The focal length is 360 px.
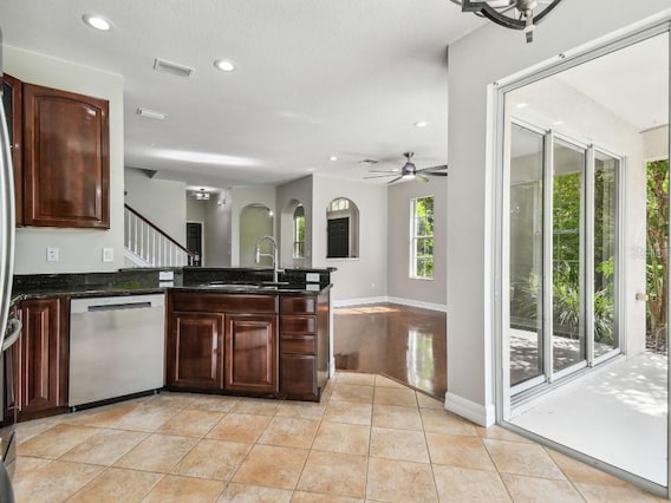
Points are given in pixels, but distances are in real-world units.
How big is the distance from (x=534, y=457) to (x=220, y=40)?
3452mm

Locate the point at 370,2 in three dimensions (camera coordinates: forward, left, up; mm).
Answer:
(2236, -214, 1548)

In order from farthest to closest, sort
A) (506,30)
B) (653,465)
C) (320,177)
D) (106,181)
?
(320,177) > (106,181) > (506,30) > (653,465)

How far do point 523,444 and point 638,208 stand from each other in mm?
1582

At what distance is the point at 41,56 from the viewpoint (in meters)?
2.71

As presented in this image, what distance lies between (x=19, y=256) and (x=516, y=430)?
12.5ft

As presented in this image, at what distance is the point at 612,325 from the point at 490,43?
86.0 inches

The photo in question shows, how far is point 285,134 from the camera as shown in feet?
15.8

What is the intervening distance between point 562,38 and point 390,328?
4.38m

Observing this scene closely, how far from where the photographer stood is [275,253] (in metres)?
3.32

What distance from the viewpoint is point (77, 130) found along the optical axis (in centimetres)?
278

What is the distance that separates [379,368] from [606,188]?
250 cm

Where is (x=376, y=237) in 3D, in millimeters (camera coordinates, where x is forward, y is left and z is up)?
(8382, -938, 314)

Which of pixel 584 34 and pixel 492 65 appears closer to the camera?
pixel 584 34

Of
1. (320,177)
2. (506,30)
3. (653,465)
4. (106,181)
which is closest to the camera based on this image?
(653,465)

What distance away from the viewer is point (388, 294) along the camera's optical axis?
8.57 meters

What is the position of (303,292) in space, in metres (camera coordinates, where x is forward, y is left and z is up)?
(2.85, 0.26, -0.33)

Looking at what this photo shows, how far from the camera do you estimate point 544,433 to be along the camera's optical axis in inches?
93.3

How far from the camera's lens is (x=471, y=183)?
2.60 m

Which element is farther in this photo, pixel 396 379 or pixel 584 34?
pixel 396 379

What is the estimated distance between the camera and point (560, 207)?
303 cm

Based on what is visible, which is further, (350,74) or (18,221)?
(350,74)

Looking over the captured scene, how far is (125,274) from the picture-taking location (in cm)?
311
